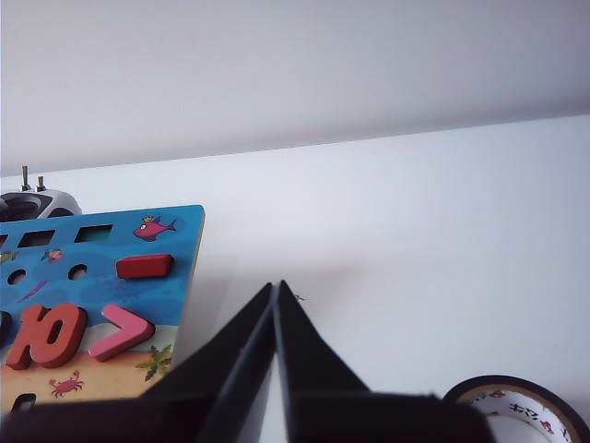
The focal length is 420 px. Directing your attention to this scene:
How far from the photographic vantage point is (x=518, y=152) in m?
0.428

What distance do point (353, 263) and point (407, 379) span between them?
0.106 meters

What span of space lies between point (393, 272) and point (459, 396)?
4.76 inches

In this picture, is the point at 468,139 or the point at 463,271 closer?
the point at 463,271

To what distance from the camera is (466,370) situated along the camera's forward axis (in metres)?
0.225

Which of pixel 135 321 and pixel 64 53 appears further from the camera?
pixel 64 53

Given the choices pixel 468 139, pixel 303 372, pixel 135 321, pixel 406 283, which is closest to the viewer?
pixel 303 372

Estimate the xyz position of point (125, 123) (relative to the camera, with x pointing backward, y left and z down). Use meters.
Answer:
(-0.551, 0.228, -0.127)

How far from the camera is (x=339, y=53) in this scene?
48.3 cm

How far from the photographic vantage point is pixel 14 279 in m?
0.284

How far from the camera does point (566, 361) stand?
0.221 meters

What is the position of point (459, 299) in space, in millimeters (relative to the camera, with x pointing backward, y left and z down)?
(-270, -102, 51)

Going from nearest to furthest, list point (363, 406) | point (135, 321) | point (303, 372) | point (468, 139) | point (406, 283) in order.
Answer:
point (363, 406) → point (303, 372) → point (135, 321) → point (406, 283) → point (468, 139)

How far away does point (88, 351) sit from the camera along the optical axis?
230 millimetres

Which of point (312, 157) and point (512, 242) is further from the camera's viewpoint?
point (312, 157)

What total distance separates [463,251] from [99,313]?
24.9cm

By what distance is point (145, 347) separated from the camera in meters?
0.234

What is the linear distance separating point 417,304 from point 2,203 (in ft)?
1.126

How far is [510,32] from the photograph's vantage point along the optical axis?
17.99 inches

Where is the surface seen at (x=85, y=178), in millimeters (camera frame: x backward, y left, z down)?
(-546, 279, -54)

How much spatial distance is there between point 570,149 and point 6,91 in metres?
0.663

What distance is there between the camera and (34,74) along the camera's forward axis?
1.720ft

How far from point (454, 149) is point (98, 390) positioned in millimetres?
397
